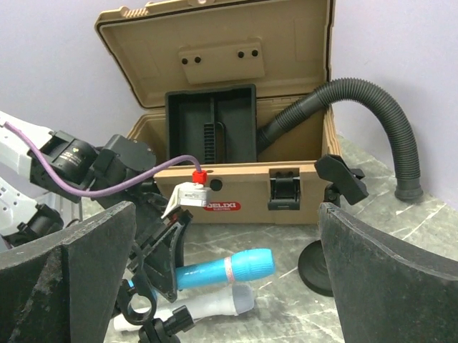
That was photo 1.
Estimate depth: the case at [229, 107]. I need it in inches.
27.6 in

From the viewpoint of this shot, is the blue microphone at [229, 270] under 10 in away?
no

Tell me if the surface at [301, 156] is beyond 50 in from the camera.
no

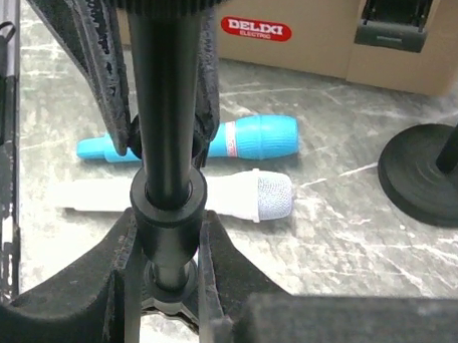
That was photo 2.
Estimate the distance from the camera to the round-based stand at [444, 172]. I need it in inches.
16.6 in

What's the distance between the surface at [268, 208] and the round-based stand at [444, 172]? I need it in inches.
6.7 in

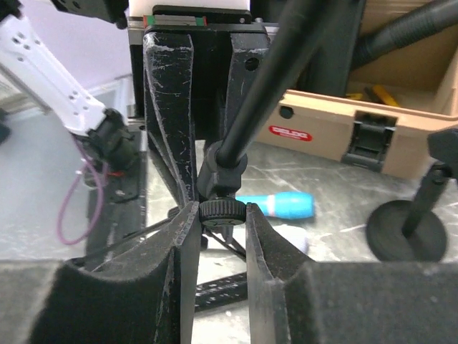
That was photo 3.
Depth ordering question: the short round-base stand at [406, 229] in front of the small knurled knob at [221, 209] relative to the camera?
no

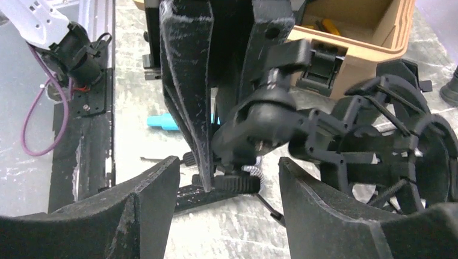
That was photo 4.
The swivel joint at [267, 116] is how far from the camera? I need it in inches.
3.5 in

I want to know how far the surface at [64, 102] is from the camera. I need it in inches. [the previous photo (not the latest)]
19.4 in

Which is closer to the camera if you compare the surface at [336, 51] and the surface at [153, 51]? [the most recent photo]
the surface at [153, 51]

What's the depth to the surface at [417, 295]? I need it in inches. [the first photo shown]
2.5 in

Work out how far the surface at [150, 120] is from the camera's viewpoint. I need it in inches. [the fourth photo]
20.2 in

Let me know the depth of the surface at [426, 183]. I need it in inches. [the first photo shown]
25.3 in

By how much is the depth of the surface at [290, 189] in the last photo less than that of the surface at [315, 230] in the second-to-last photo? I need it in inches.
15.2 in

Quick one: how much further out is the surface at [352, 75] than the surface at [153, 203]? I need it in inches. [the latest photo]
11.5 in

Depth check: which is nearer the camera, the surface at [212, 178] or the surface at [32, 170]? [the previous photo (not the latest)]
the surface at [212, 178]

